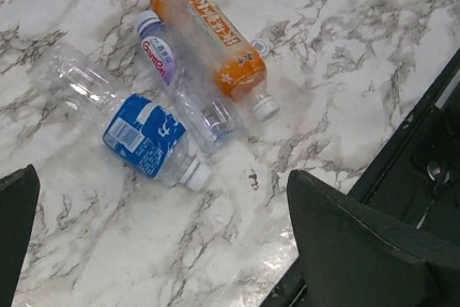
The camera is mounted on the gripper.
[request] Sliding the white cap @ 266,107 away from the bottle @ 188,9? Push it right or left, as the camera sees it? Return JSON.
[reply] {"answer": "right"}
[request] If I stand where the camera is, which way do I move my hand to go from the bottle @ 188,9 to the white cap @ 266,107, right or left? Return JSON.
[reply] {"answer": "right"}
